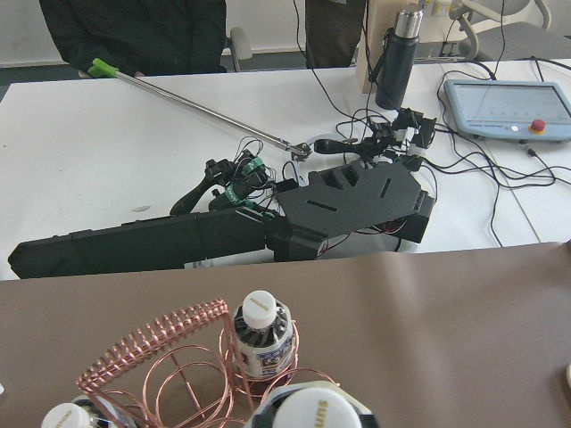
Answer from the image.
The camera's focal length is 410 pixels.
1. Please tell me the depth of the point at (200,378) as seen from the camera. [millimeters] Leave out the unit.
533
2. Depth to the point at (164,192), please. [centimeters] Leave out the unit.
86.4
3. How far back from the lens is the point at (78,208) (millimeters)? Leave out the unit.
838
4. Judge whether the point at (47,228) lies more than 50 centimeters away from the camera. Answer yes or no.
yes
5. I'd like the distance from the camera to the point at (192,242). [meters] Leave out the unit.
0.672
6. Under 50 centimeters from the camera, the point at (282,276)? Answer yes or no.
no
